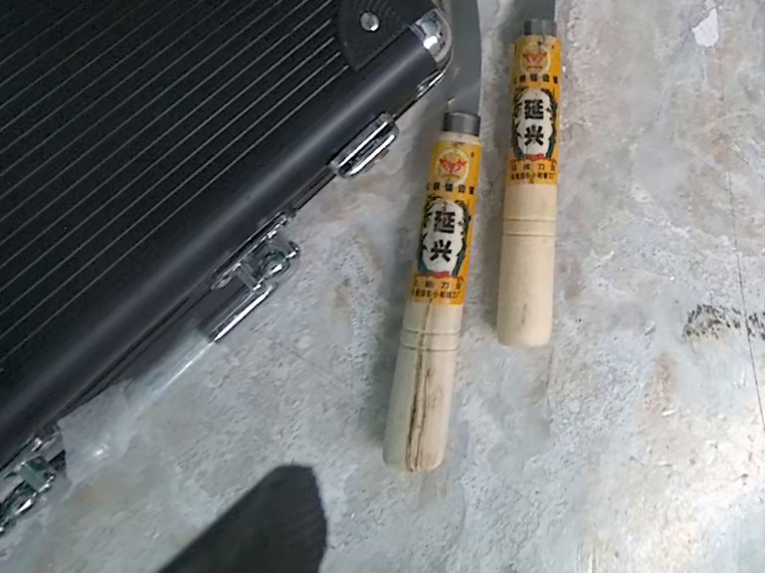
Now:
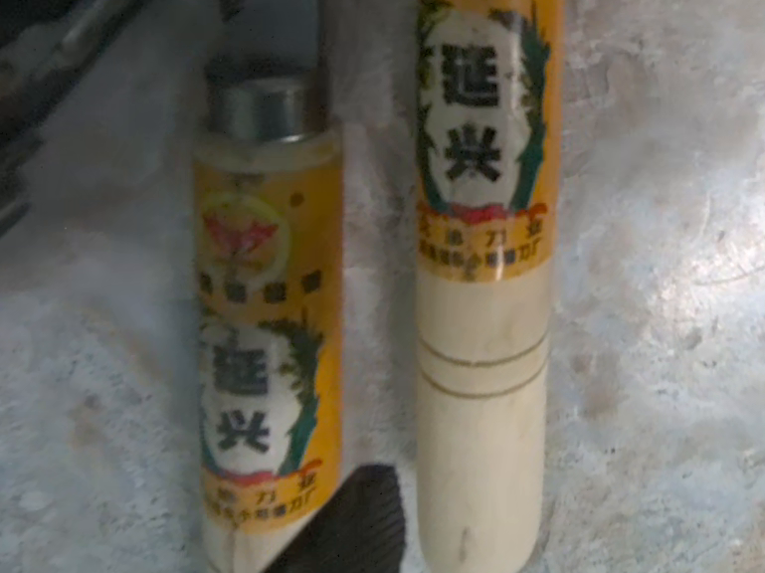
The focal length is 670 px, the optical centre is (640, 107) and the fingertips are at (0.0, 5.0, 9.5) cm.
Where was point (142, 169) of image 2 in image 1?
[396, 166]
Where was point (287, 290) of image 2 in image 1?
[465, 189]
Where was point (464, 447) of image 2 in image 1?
[525, 260]
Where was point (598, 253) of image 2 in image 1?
[570, 209]
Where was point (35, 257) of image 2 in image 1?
[343, 205]
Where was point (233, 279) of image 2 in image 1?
[448, 182]
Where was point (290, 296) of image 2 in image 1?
[466, 192]
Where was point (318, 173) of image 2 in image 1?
[479, 148]
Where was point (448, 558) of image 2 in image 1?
[516, 322]
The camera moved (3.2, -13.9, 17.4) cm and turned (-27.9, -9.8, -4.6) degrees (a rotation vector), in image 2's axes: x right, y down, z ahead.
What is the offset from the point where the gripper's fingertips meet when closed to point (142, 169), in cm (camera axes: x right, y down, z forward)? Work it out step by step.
In image 1: (396, 166)
Lens distortion: small
Without the rotation = (396, 166) rotated by (27.9, 9.8, 4.6) degrees = (516, -187)
Disparity in x = 516 − 142 = 374 px
Pixels from centre = 516 − 640 = -124 px
Depth = (focal length × move right − pixels from centre × move ahead) ÷ disparity = (670 × 3.2 − (-124) × 17.4) ÷ 374 = (2144 − (-2157.6)) ÷ 374 = 4301.6 ÷ 374 = 11.5 cm
Right of the camera = (x − centre x) × depth ÷ focal length = (142 − 640) × 11.5 ÷ 670 = -8.5 cm
Down from the camera = (y − centre y) × depth ÷ focal length = (169 − 107) × 11.5 ÷ 670 = 1.1 cm
Offset = (right, down, depth) − fingertips = (-8.5, 1.1, 11.5) − (0.0, 5.0, 9.5) = (-8.5, -3.9, 2.0) cm
Between the fingers? no
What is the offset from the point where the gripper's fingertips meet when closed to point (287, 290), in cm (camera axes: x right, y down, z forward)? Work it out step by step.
In image 1: (465, 189)
Lens distortion: small
Without the rotation = (465, 189) rotated by (27.9, 9.8, 4.6) degrees = (585, -158)
Disparity in y = -158 − 290 = -448 px
Pixels from centre = -158 − 107 = -265 px
Depth = (focal length × move down − pixels from centre × move ahead) ÷ disparity = (670 × (-13.9) − (-265) × 17.4) ÷ (-448) = (-9313 − (-4611)) ÷ (-448) = -4702 ÷ (-448) = 10.5 cm
Right of the camera ≈ -5.5 cm
Down from the camera ≈ 2.7 cm
Offset = (right, down, depth) − fingertips = (-5.5, 2.7, 10.5) − (0.0, 5.0, 9.5) = (-5.5, -2.3, 1.0) cm
Between the fingers? no
